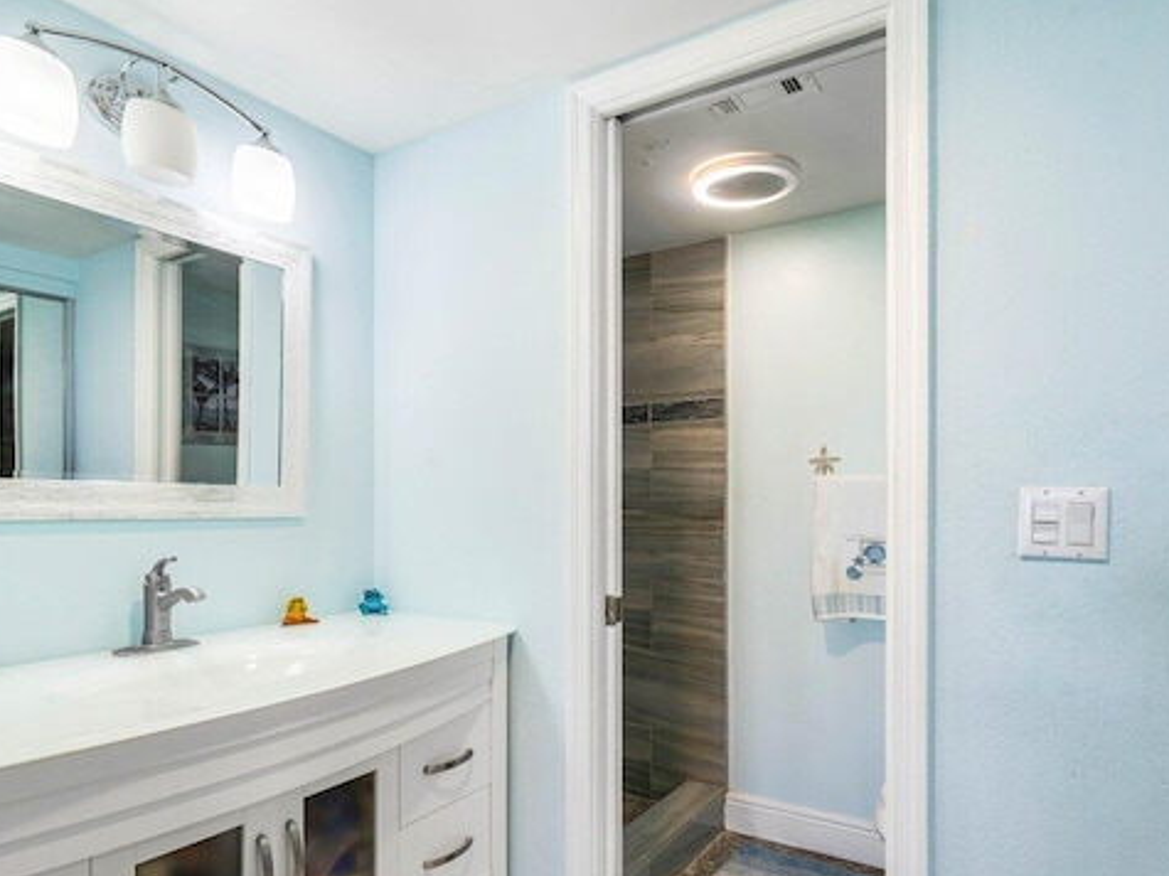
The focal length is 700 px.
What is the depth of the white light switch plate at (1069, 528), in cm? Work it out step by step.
Endpoints: (1018, 524), (1109, 524)
Physical size: about 14.6 cm
Apparent size = 1109 - 1018 = 91 px
Depth = focal length * physical size / apparent size = 700 * 14.6 / 91 = 112.3 cm
